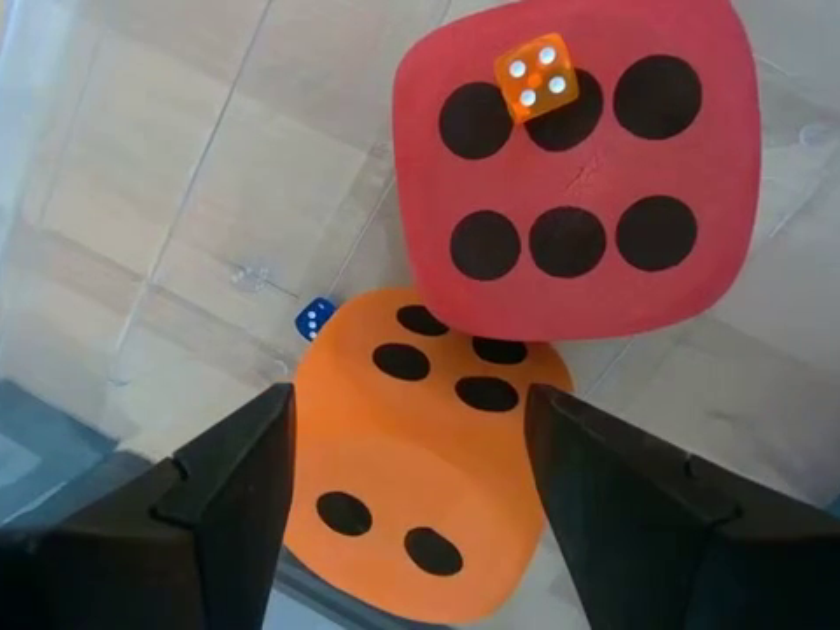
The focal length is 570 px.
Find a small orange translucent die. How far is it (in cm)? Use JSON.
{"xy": [536, 77], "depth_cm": 11.5}
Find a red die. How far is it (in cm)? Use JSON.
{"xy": [580, 210], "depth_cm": 13.1}
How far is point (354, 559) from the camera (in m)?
0.150
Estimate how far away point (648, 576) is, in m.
0.070
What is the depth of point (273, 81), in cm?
22.3
